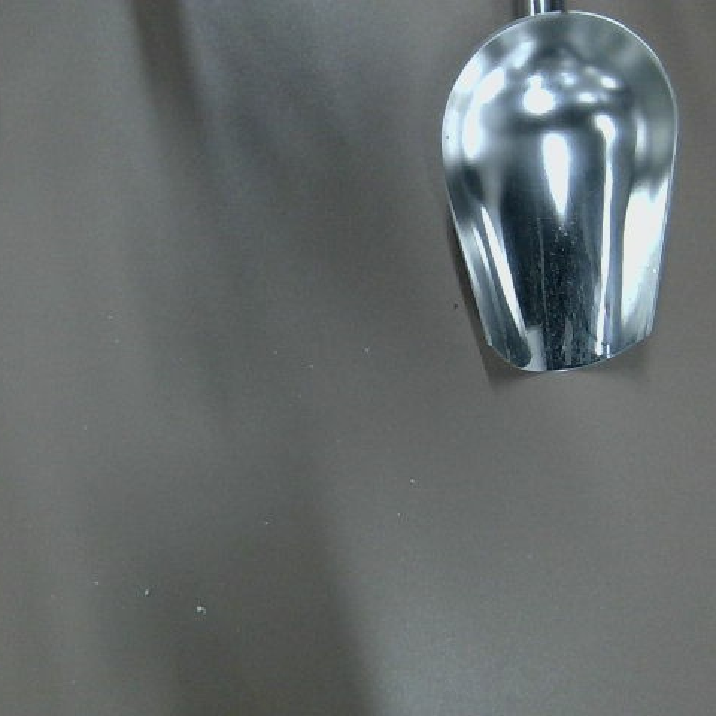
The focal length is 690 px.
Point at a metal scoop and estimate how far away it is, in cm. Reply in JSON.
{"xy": [560, 123], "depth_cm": 28.7}
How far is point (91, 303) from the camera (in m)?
0.335
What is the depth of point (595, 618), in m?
0.303
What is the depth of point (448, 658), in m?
0.307
